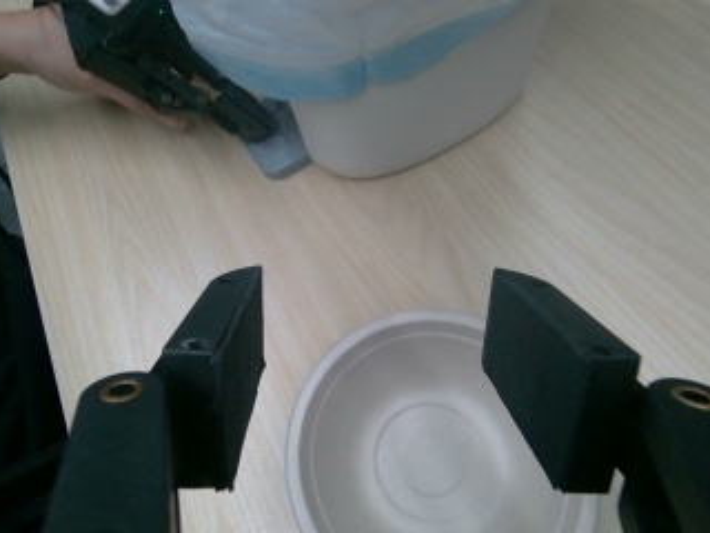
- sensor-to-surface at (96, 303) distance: 309 mm
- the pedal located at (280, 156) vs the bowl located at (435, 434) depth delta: 81 mm
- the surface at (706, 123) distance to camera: 328 mm
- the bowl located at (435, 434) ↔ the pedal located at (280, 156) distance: 207 mm
